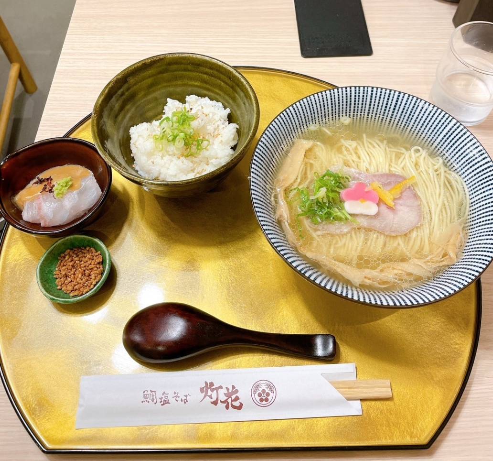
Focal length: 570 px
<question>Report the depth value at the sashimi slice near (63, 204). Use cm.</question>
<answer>45.3cm</answer>
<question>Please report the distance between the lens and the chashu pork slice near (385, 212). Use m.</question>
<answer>0.456m</answer>
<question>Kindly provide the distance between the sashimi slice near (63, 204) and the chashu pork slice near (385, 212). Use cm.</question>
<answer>25.4cm</answer>
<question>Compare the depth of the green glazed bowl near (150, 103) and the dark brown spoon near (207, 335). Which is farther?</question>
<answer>the green glazed bowl</answer>
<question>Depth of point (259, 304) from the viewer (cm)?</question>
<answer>44.1cm</answer>
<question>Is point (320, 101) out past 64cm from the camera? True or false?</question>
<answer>false</answer>
